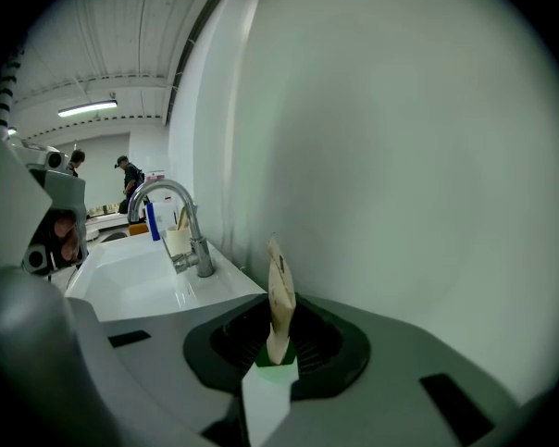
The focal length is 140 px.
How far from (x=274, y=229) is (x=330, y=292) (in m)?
0.231

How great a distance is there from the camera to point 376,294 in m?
0.228

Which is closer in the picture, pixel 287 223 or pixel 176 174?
pixel 287 223

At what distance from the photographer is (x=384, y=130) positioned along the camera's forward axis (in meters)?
0.178

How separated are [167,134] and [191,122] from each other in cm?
394.7

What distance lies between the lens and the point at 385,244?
211 millimetres

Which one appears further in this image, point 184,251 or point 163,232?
point 163,232

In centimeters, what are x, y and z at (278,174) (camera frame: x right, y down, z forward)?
(-0.4, -13.5, 37.2)

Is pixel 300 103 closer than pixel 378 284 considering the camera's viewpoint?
No

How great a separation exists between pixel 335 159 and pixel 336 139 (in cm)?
4.2

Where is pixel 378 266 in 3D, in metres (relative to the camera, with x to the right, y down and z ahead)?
(0.184, 0.081, 0.223)

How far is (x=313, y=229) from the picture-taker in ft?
1.045

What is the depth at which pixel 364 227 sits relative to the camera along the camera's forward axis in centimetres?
23.6

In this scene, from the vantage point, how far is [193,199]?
51.8 centimetres

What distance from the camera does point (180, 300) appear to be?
0.358 metres

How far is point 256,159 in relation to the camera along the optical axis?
42.9 cm

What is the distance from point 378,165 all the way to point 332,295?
0.965 ft
